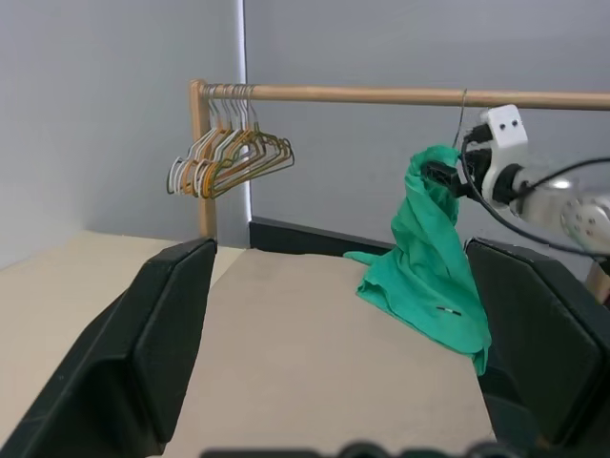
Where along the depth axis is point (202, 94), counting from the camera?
The depth of point (202, 94) is 698 millimeters.
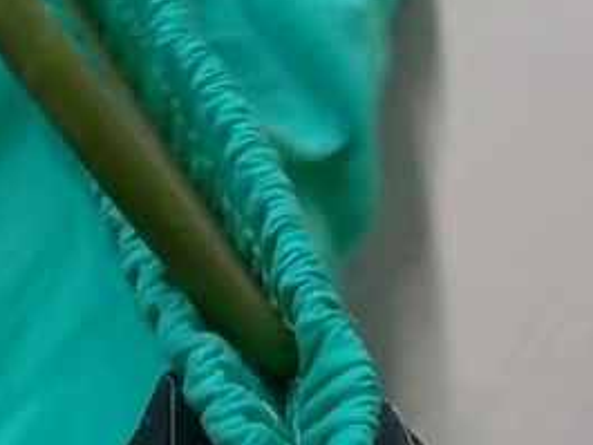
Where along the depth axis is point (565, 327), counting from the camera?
The depth of point (565, 327) is 211 millimeters.
